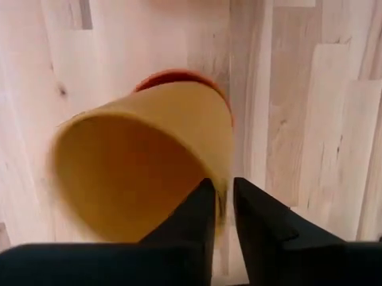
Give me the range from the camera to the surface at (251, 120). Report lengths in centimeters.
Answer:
28.6 cm.
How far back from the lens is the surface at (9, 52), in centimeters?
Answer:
25.7 cm.
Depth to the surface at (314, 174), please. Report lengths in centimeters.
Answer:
30.9 cm.
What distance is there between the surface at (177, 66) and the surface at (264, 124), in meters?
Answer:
0.115 m.
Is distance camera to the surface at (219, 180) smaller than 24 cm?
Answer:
Yes.
